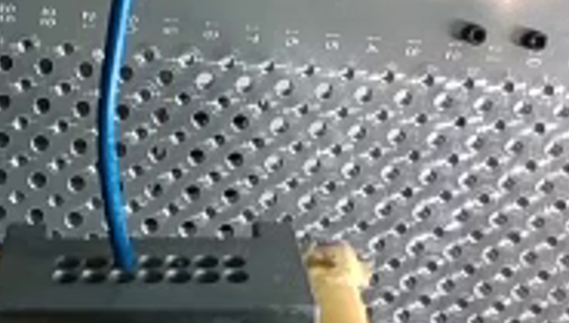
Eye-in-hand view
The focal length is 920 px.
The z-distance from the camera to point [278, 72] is 46.8 cm.
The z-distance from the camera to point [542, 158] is 50.7 cm.
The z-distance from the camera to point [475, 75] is 48.6 cm.
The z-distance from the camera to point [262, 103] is 47.5 cm.
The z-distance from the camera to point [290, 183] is 49.2 cm.
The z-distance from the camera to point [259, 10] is 45.7 cm.
